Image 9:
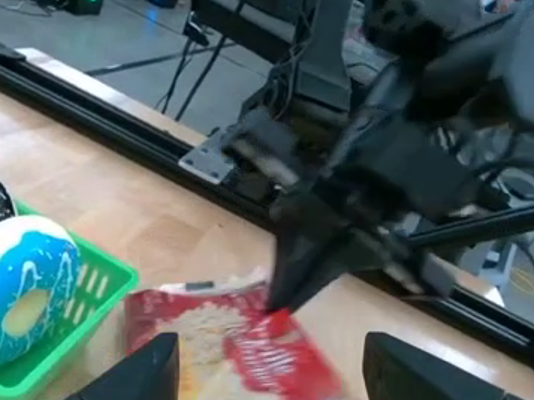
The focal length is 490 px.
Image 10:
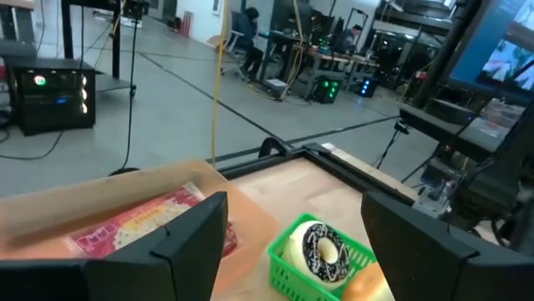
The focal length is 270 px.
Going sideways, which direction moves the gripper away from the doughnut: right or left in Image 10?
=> left
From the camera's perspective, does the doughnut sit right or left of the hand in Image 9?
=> left
